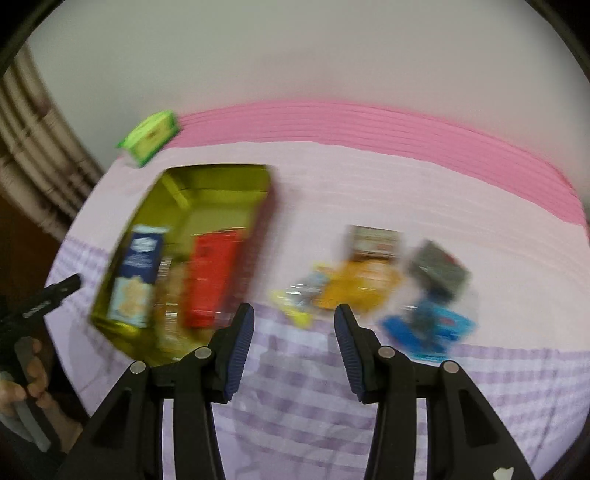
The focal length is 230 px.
[request] In terms of distance from the camera, does the point at (252, 64) exceed the point at (208, 223)?
1: No
2: Yes
[reply] 2
[request] depth from camera for the point at (277, 267)
1: 229mm
2: 118mm
3: 446mm
4: 61mm
[reply] 1
[request] What is the true 3D distance from the point at (184, 384) to the point at (188, 69)?
1: 561mm
2: 826mm
[reply] 1
[request] What's the camera's distance to the point at (239, 300)?
1: 404mm
2: 822mm
3: 199mm
[reply] 3
[request] Now determine: the point at (188, 69) or the point at (184, 384), which is farther from the camera?
1: the point at (188, 69)
2: the point at (184, 384)
[reply] 1
